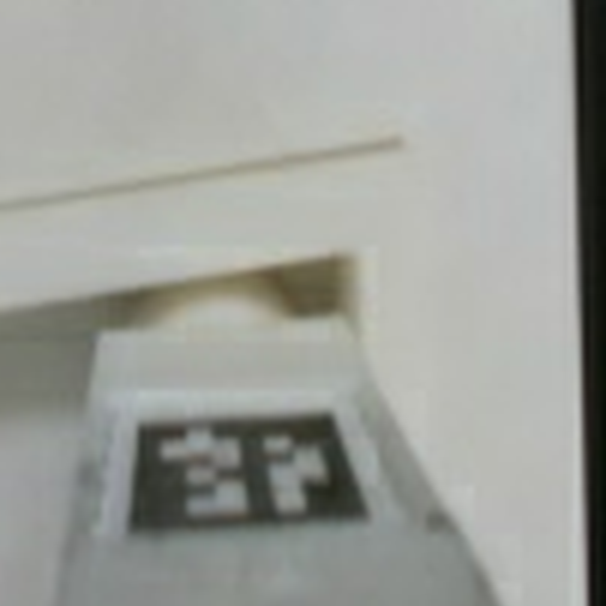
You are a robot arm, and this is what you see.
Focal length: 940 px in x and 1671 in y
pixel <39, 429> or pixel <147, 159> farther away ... pixel <39, 429>
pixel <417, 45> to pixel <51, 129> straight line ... 46 millimeters
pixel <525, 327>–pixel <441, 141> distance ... 17 millimeters
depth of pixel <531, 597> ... 129 millimeters
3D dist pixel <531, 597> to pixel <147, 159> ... 60 millimeters
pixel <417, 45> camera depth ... 120 millimeters
